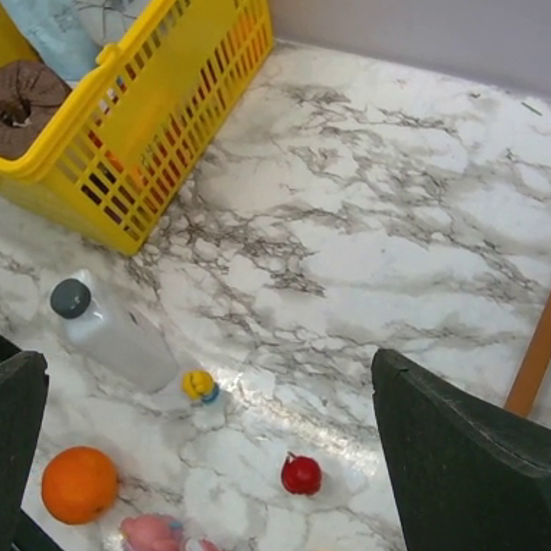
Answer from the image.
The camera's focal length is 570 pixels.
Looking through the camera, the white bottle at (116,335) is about 0.527 meters away.
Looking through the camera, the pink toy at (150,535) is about 0.519 meters away.
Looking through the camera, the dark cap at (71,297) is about 0.508 meters away.
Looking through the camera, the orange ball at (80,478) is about 0.550 meters away.
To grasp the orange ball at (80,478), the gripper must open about 0.073 meters.
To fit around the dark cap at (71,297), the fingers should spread 0.034 meters.
